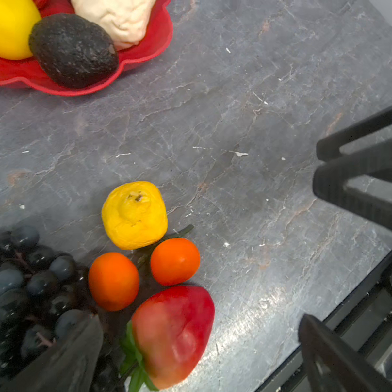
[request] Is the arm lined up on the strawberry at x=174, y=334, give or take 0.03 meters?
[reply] Nope
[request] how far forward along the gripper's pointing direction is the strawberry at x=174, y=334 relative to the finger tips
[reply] 3.8 centimeters
